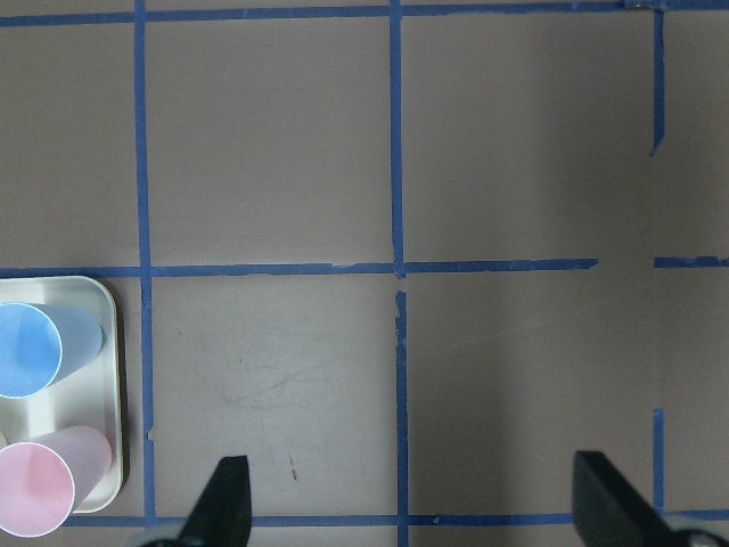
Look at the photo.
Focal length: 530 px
Q: How far away from the viewer does point [516, 41] sit? Roughly is fine.
A: 19 in
Q: How far from point [531, 302] is point [516, 41]? Roughly is fine.
A: 10 in
Q: What's the range from the camera to point [366, 246]? Roughly is fine.
A: 19 in
Q: Point [630, 91] is less than 40 in from camera, true?
A: Yes
Q: Tell me the distance from the camera to point [243, 148]. Roughly is fine.
A: 19 in
Q: From where this photo was taken, how far away is point [531, 302]? Roughly is fine.
A: 19 in
Q: point [344, 97] further than 30 in from cam
A: No
Q: What is the depth value of point [179, 339]? Roughly is fine.
A: 20 in
